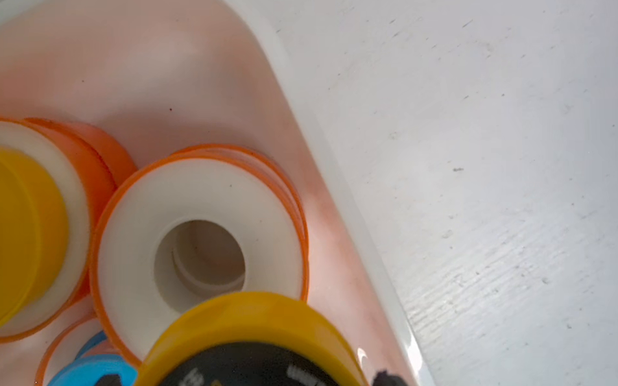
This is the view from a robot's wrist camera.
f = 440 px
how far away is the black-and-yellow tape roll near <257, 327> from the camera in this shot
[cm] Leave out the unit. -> 8.1
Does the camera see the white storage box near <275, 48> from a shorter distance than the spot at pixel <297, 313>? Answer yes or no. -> No.
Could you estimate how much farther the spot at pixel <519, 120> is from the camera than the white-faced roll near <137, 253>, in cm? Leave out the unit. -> 4.8
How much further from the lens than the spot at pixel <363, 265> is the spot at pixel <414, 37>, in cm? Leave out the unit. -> 5.7
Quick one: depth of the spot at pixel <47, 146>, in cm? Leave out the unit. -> 13.6
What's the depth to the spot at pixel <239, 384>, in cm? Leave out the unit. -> 8.1
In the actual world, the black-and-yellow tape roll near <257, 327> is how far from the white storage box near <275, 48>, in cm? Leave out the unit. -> 7.1
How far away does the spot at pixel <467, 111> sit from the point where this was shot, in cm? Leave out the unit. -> 18.7
